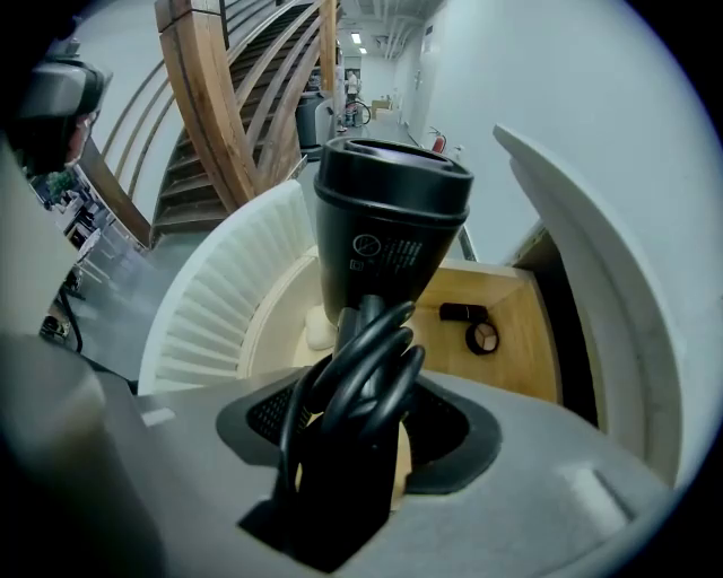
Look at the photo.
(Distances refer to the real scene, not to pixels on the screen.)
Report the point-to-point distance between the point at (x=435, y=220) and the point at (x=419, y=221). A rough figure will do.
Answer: 7 millimeters
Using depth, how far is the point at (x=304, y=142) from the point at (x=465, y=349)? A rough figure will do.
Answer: 2108 millimeters
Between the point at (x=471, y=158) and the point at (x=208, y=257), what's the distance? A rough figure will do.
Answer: 1446 millimeters
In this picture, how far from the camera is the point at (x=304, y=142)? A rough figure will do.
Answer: 1430 millimeters
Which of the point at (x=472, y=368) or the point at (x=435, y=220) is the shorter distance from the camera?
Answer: the point at (x=435, y=220)
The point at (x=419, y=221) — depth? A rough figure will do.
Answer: 64 millimeters
